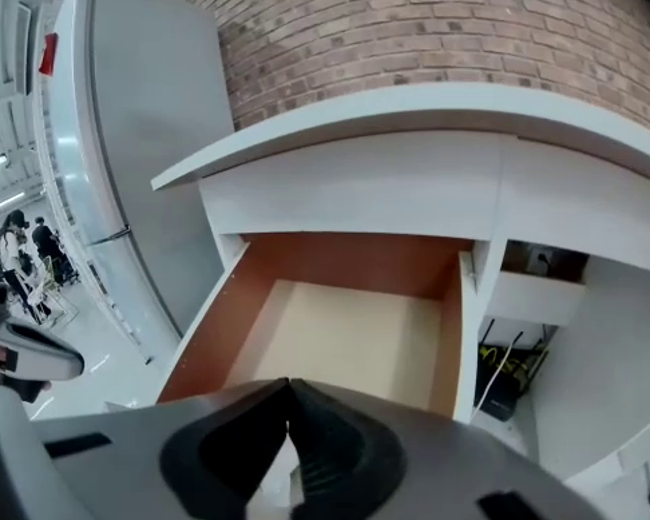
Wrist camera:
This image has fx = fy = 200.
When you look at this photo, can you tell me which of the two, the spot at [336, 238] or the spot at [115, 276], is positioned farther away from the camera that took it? The spot at [115, 276]
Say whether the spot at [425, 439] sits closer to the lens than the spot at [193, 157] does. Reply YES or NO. YES
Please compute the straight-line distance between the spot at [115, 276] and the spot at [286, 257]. 21.5 inches
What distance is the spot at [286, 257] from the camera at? 12.0 inches
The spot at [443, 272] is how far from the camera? 8.8 inches
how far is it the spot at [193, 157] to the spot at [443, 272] 11.1 inches
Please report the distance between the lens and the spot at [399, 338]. 9.7 inches
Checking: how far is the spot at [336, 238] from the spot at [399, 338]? 6.0 inches
